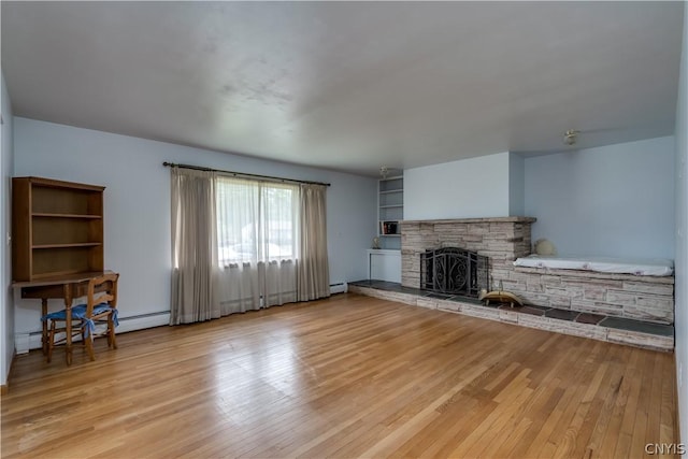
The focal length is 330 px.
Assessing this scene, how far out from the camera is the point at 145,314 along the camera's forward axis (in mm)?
4379

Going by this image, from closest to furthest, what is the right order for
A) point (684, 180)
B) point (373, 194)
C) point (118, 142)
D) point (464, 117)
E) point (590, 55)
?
point (684, 180)
point (590, 55)
point (464, 117)
point (118, 142)
point (373, 194)

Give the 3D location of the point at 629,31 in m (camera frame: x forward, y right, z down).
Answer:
(2.02, 1.74, -1.21)

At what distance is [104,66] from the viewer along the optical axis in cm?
243

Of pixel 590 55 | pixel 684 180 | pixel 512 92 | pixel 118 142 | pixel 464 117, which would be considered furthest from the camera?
pixel 118 142

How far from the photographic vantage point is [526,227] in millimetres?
5473

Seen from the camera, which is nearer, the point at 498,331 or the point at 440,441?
the point at 440,441

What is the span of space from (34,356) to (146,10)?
3650mm

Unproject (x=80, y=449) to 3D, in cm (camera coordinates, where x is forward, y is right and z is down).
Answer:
(197, -157, 131)

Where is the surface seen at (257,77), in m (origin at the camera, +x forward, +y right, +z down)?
(2.58, -0.68, -1.18)

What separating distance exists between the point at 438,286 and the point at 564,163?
2860 millimetres

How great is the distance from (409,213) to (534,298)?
2.63 meters

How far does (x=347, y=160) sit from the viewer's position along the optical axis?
5.62 metres

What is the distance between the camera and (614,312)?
4.22 meters

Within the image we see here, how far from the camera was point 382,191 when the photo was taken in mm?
7684

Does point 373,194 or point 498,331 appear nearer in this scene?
point 498,331

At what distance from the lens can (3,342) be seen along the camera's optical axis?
103 inches

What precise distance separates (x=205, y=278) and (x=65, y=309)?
1623 millimetres

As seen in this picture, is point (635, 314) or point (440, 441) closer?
point (440, 441)

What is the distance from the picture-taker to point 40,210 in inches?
143

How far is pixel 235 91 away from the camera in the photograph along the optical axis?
9.33 ft

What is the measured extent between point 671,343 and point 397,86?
381 centimetres

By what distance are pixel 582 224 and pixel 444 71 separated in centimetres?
411
